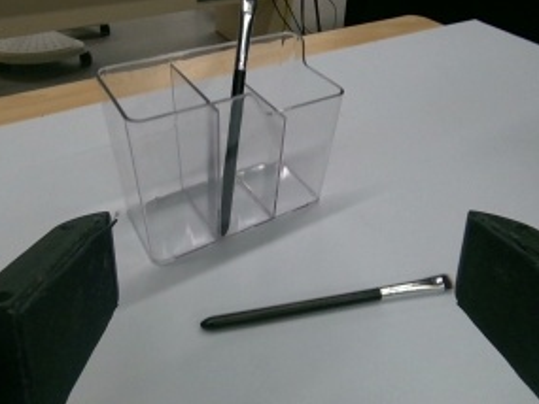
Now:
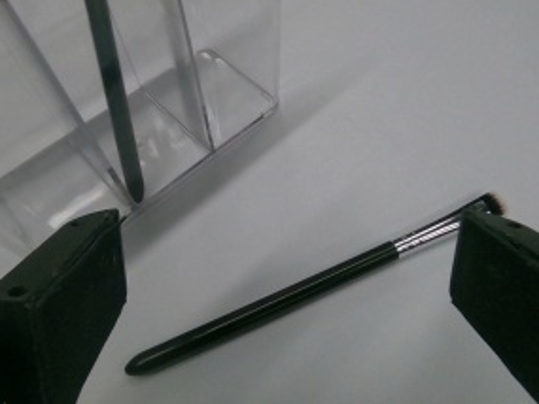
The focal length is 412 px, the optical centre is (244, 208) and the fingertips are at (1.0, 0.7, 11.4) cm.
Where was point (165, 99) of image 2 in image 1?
[251, 181]
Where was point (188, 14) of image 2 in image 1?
[287, 131]
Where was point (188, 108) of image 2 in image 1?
[265, 189]
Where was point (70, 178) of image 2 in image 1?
[180, 215]
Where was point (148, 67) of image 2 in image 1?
[253, 157]
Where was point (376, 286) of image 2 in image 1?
[363, 312]
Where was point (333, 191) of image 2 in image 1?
[345, 255]
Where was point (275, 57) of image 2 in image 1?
[321, 171]
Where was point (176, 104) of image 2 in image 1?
[259, 185]
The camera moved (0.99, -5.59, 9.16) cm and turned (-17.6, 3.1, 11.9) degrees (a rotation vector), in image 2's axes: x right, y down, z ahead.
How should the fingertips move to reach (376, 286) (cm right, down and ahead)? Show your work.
Match in image 1: (363, 312)
Lens distortion: small
Without the rotation = (363, 312) rotated by (17.6, -3.1, -11.9) degrees = (342, 160)
Disparity in y = 160 - 286 = -126 px
Pixels from centre = 160 - 208 = -48 px
Depth = (focal length × move down - pixels from centre × move ahead) / disparity = (412 × (-5.59) - (-48) × 9.16) / (-126) = (-2303.08 - (-439.68)) / (-126) = -1863.4 / (-126) = 14.8 cm
Right of the camera = (x - centre x) × depth / focal length = (376 - 244) × 14.8 / 412 = 4.7 cm
Down from the camera = (y - centre y) × depth / focal length = (286 - 208) × 14.8 / 412 = 2.8 cm
Offset = (right, down, depth) - fingertips = (4.7, 2.8, 14.8) - (1.0, 0.7, 11.4) = (3.7, 2.1, 3.4) cm
Between the fingers? no
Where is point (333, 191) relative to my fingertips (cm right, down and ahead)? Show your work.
Match in image 1: (345, 255)
Lens distortion: small
Without the rotation = (345, 255) rotated by (17.6, -3.1, -11.9) degrees = (318, 108)
Disparity in y = 108 - 191 = -83 px
Pixels from centre = 108 - 208 = -100 px
Depth = (focal length × move down - pixels from centre × move ahead) / disparity = (412 × (-5.59) - (-100) × 9.16) / (-83) = (-2303.08 - (-916)) / (-83) = -1387.08 / (-83) = 16.7 cm
Right of the camera = (x - centre x) × depth / focal length = (333 - 244) × 16.7 / 412 = 3.6 cm
Down from the camera = (y - centre y) × depth / focal length = (191 - 208) × 16.7 / 412 = -0.7 cm
Offset = (right, down, depth) - fingertips = (3.6, -0.7, 16.7) - (1.0, 0.7, 11.4) = (2.6, -1.4, 5.3) cm
Between the fingers? no
